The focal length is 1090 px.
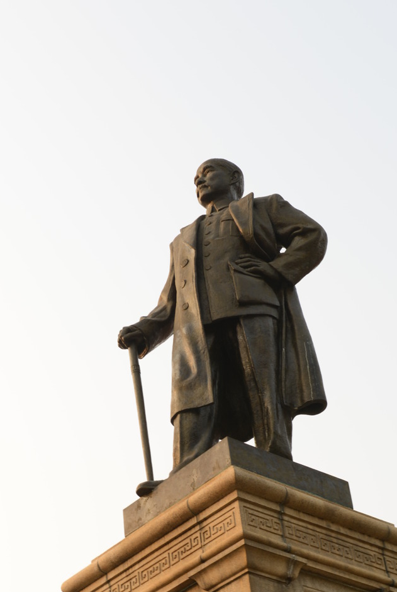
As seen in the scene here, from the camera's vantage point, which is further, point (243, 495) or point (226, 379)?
point (226, 379)

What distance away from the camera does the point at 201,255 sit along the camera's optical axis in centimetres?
983

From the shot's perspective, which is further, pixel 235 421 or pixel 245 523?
pixel 235 421

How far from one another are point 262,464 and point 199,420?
94 centimetres

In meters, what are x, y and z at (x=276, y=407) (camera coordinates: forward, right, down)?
(8.99, 0.64, 0.92)

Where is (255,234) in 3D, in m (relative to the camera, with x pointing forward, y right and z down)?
(9.70, 0.49, -0.53)

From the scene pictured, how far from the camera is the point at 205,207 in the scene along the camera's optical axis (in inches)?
415

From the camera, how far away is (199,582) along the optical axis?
7722mm

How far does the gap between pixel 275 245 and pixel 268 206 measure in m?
0.38

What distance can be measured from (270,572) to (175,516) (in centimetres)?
91

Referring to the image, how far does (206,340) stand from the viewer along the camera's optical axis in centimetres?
937

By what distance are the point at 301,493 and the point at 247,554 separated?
0.80 m

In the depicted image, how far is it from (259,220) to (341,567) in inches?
128

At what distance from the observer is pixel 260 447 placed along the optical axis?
8869 mm

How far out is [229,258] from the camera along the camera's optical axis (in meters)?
9.66

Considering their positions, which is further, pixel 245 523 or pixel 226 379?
pixel 226 379

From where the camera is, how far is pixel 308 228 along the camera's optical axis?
9731 millimetres

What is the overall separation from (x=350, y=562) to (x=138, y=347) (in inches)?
116

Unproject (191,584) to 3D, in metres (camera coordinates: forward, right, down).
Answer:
(7.92, -0.05, 2.12)

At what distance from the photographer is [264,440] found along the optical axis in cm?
885

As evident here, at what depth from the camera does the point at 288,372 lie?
30.7 ft
